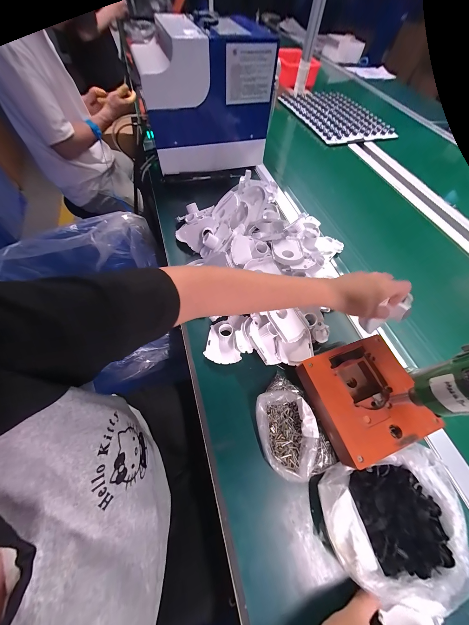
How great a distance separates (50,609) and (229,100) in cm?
83.7

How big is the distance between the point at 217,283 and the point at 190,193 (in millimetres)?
518

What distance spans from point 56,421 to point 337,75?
191.7cm

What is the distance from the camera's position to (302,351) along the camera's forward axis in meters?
0.389

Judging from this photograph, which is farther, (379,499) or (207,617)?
(207,617)

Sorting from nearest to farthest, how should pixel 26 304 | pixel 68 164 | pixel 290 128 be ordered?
pixel 26 304, pixel 68 164, pixel 290 128

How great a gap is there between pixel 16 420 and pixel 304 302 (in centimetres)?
31.5

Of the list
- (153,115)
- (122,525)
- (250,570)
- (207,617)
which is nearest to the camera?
(122,525)

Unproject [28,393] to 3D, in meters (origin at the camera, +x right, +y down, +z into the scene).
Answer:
(-0.155, 0.061, 0.162)

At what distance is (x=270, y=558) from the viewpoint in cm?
28.5

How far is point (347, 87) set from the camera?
1253mm

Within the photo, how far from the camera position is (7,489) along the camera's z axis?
156 millimetres

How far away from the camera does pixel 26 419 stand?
0.519 ft

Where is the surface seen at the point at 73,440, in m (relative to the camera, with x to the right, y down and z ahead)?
(-0.138, 0.110, 0.184)

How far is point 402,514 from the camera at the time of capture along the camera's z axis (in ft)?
0.923

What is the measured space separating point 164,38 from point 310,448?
2.861 feet

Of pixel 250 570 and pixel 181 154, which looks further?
pixel 181 154

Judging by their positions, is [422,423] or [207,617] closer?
[422,423]

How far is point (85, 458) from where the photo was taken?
0.630ft

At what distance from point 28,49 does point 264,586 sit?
3.866 ft

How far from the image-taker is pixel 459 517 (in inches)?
11.20

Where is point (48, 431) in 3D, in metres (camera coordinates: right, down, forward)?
(-0.146, 0.094, 0.169)

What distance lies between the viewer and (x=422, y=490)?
0.311 meters
